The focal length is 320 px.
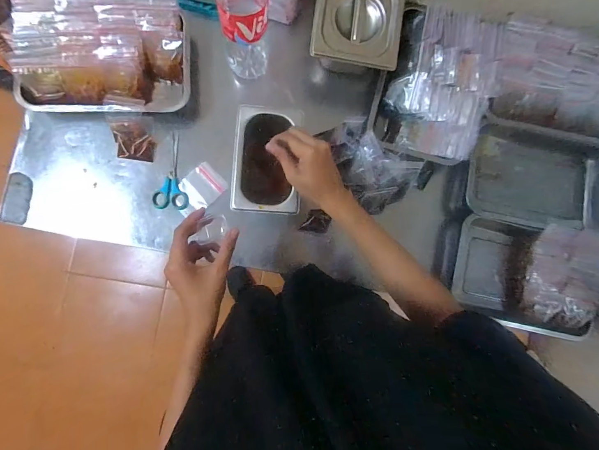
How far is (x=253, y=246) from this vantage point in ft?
2.17

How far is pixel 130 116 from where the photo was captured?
0.61 m

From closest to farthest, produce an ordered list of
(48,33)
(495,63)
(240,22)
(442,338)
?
(442,338) < (240,22) < (48,33) < (495,63)

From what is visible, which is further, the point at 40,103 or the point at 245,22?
the point at 40,103

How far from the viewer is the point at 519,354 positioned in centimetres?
35.3

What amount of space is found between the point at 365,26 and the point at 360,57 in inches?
2.55

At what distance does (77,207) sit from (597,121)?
3.586 feet

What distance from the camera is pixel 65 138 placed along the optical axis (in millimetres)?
631

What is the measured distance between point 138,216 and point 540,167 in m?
0.86

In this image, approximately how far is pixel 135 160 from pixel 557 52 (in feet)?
2.96

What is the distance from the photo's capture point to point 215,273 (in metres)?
0.43

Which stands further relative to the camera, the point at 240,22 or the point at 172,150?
the point at 172,150

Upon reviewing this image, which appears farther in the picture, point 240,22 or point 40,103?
point 40,103

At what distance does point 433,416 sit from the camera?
15.40 inches

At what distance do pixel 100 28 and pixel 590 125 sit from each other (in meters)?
1.00

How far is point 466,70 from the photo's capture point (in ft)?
2.17

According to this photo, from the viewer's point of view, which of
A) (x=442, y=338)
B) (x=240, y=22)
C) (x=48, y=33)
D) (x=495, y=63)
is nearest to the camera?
(x=442, y=338)

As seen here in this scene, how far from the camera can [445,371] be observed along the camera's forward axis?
39.9 centimetres

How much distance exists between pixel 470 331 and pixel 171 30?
2.288 feet

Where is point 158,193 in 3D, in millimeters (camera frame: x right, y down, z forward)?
(-279, -62, 640)

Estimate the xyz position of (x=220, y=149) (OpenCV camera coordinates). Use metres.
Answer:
(-0.172, -0.164, 0.697)

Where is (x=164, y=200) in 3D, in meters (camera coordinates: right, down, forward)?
(-0.267, -0.048, 0.641)

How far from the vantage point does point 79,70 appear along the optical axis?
59.0 cm
